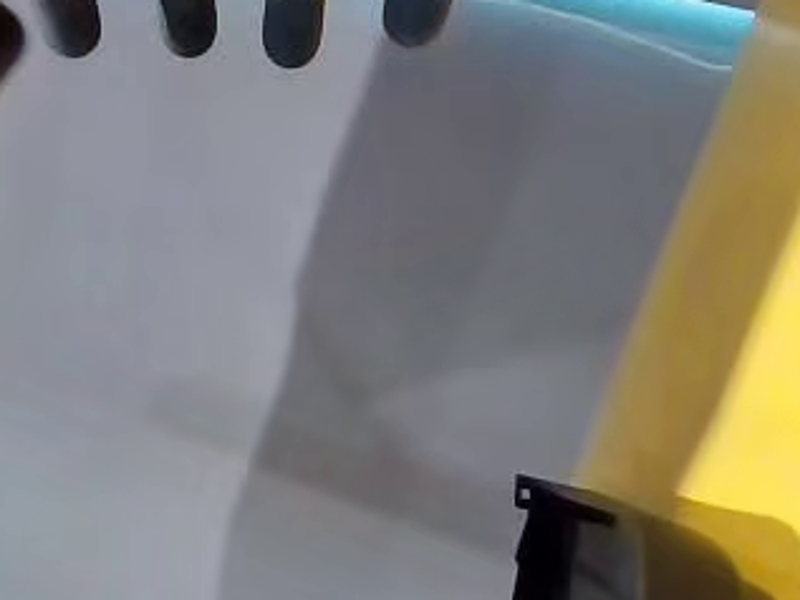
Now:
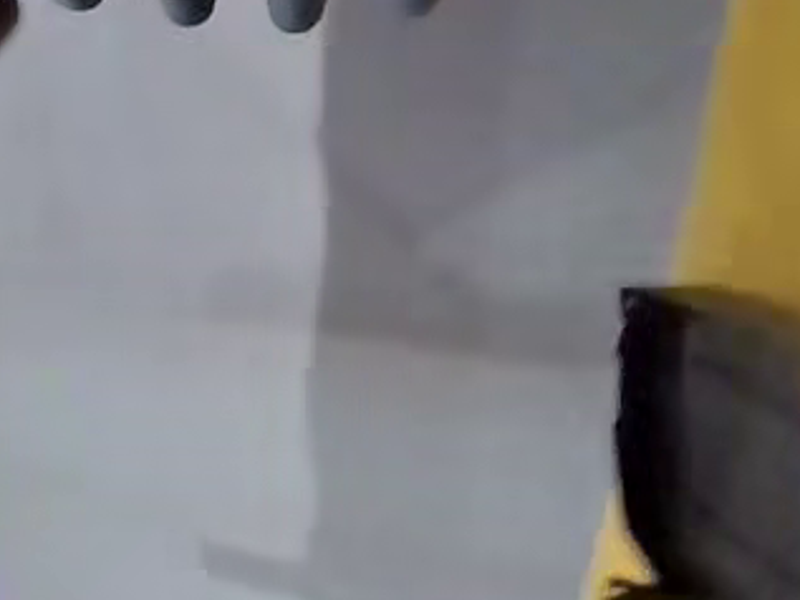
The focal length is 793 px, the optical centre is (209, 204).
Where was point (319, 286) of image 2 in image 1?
[262, 422]
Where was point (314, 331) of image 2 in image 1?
[249, 466]
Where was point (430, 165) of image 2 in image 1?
[389, 332]
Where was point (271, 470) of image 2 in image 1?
[174, 596]
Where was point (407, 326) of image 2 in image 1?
[337, 481]
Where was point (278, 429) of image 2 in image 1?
[191, 556]
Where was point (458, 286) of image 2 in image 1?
[393, 453]
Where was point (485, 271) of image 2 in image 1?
[421, 445]
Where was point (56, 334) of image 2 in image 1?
out of view
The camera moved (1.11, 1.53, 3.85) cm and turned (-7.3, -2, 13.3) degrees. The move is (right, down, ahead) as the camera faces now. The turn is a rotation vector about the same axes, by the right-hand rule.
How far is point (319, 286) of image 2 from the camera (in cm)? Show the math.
Same point in image 1: (262, 422)
Lens distortion: small
Corrected for the turn = (262, 422) rotated by (7.3, 2, -13.3) degrees = (324, 297)
Shift in y = 297 - 286 = 11 px
Pixels from centre = 297 - 204 = 93 px
Depth = (focal length * move down - pixels from centre * move ahead) / shift = (793 * 1.53 - 93 * 3.85) / 11 = (1213.29 - 358.05) / 11 = 855.24 / 11 = 77.7 cm
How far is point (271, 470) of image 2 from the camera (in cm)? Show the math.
Same point in image 1: (174, 596)
Lens distortion: small
Corrected for the turn = (174, 596) rotated by (7.3, 2, -13.3) degrees = (278, 473)
Shift in x = 278 - 271 = 7 px, too small to triangulate
Depth by eye ~ 85.5 cm
